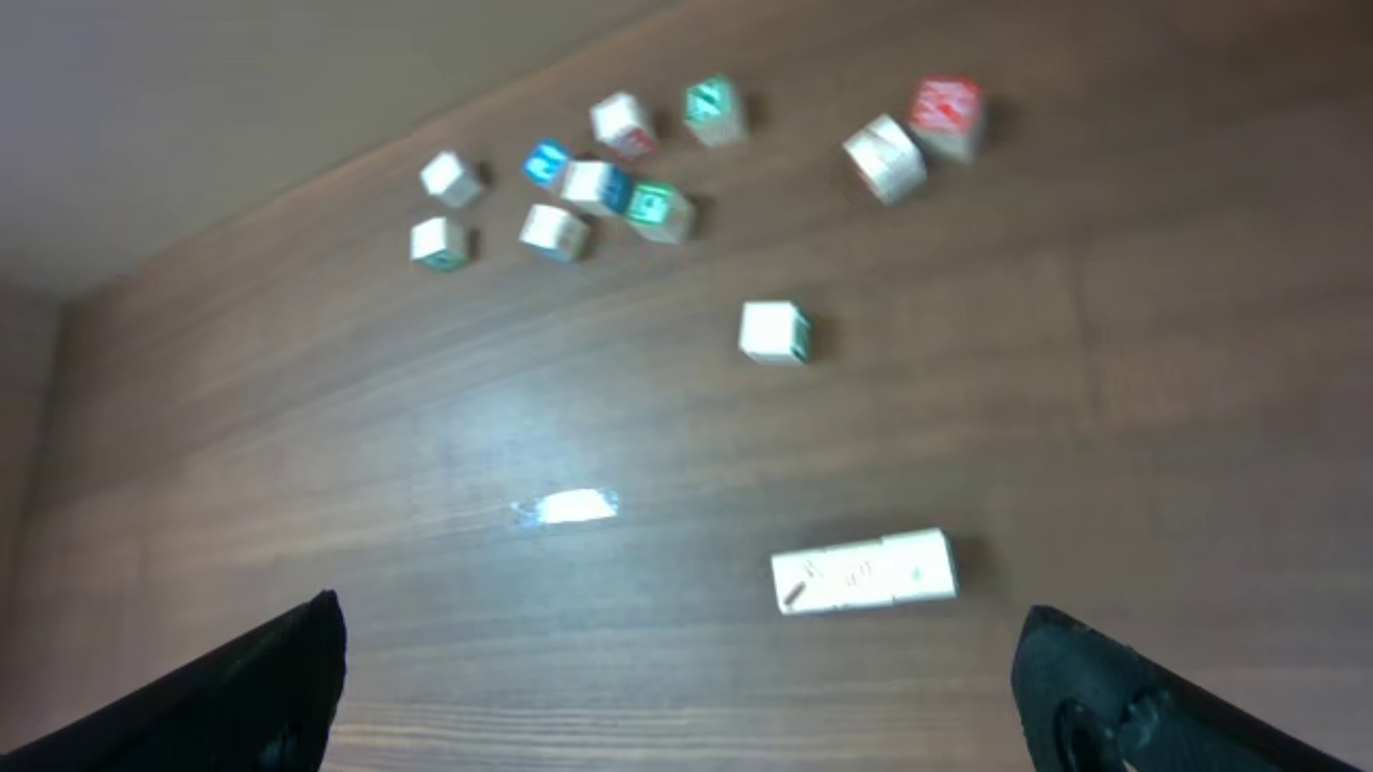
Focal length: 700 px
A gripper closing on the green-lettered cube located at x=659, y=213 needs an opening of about 0.046 metres.
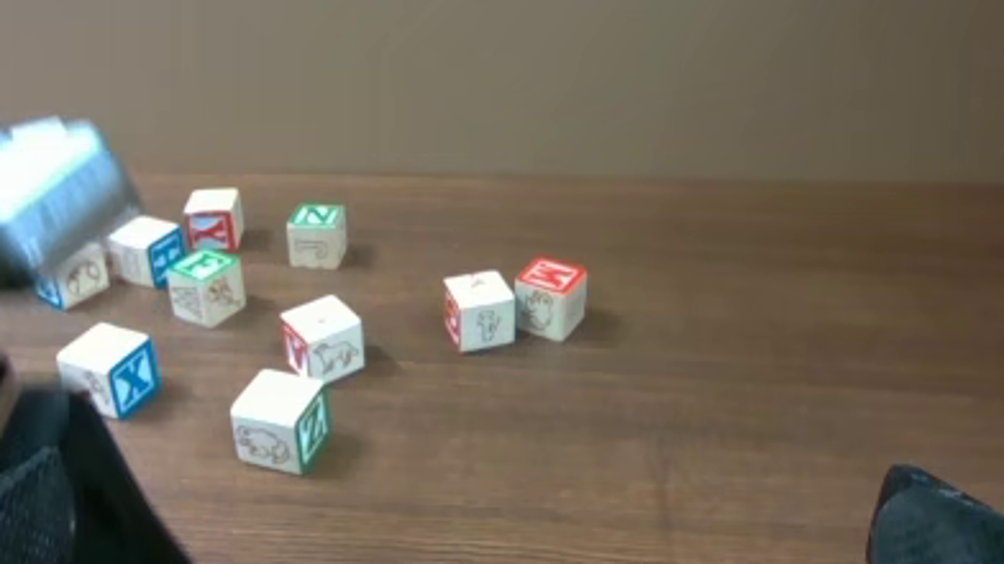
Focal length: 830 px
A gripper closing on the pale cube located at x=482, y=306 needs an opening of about 0.035 metres.
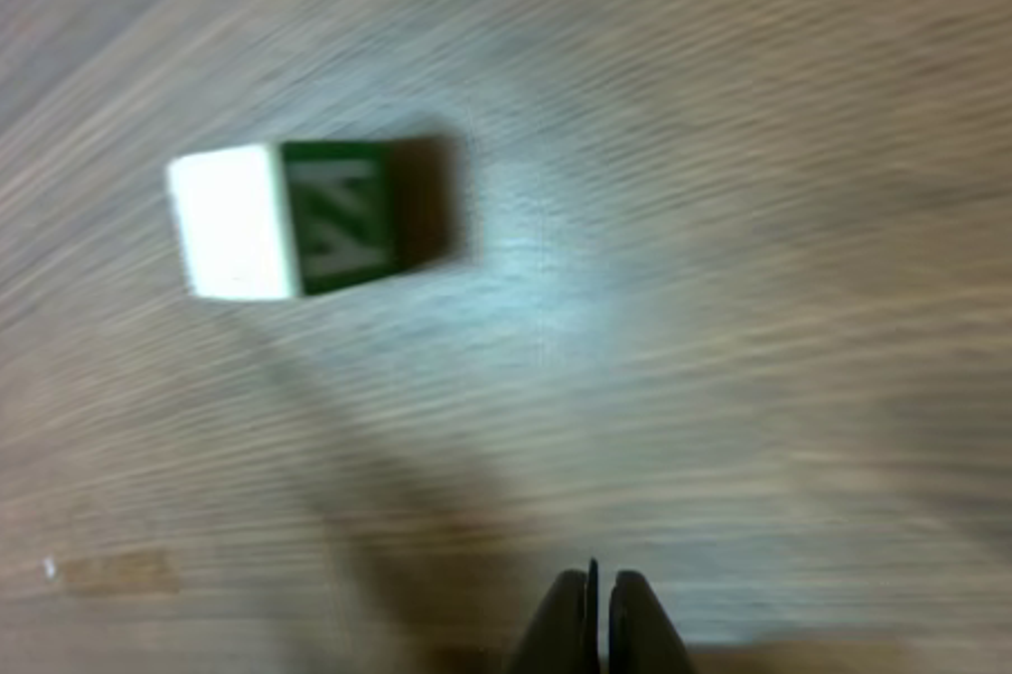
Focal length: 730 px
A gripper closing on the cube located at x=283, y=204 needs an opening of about 0.028 metres.
